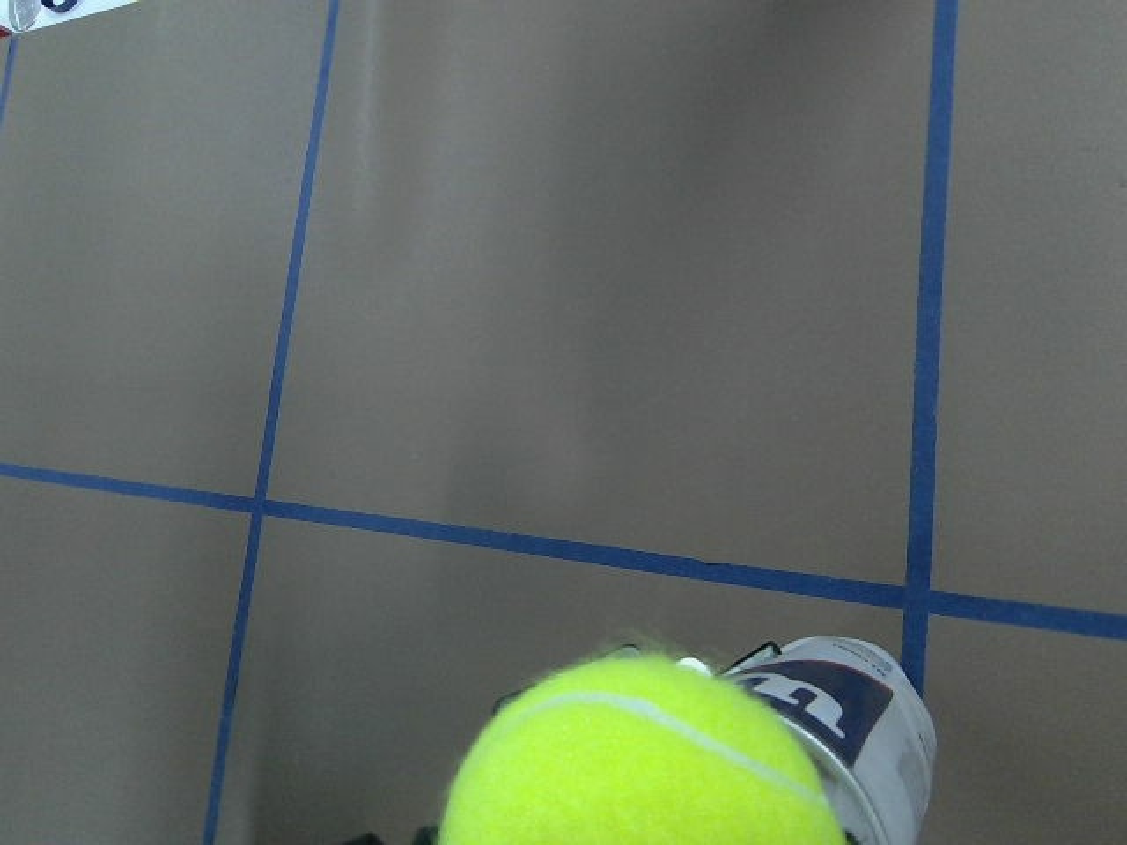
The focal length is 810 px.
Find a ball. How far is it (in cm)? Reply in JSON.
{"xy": [647, 749], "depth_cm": 11.8}
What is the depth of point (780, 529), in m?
0.390
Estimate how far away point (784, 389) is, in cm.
39.9
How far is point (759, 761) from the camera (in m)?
0.123
